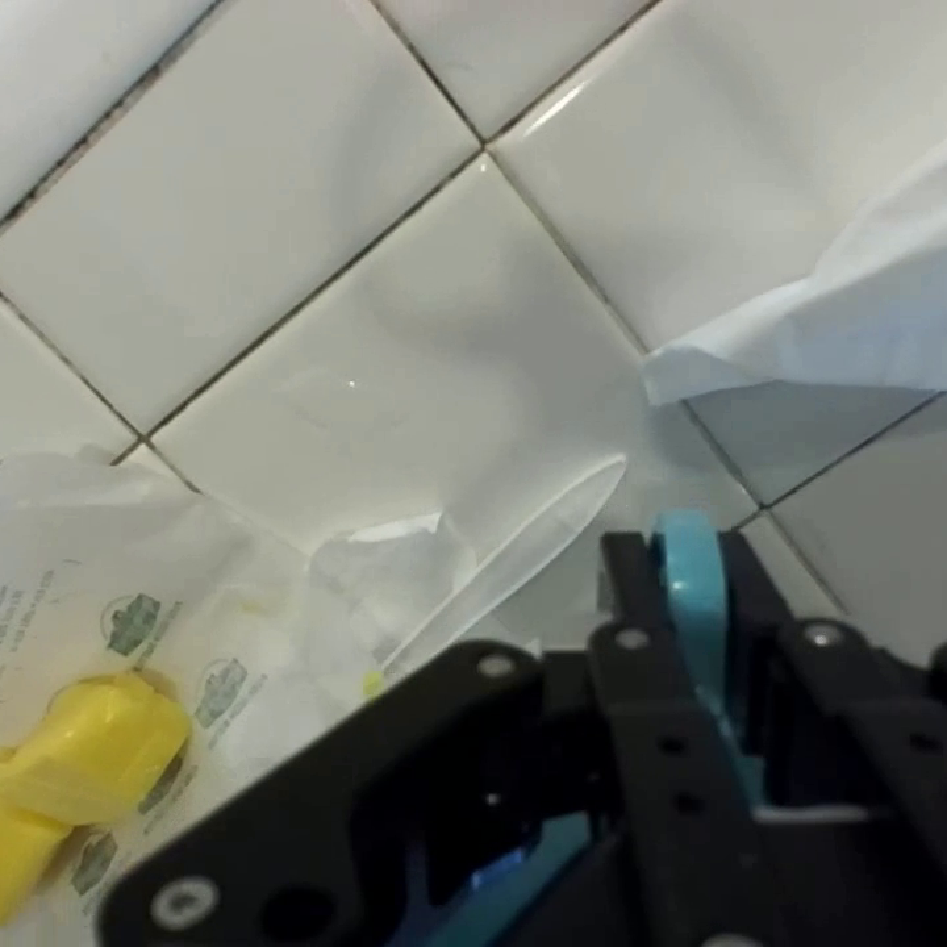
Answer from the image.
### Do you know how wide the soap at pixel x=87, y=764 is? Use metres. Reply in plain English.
The soap at pixel x=87, y=764 is approximately 0.043 m in width.

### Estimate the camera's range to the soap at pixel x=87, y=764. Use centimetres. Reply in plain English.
From where the picture was taken, the soap at pixel x=87, y=764 is about 24.2 cm away.

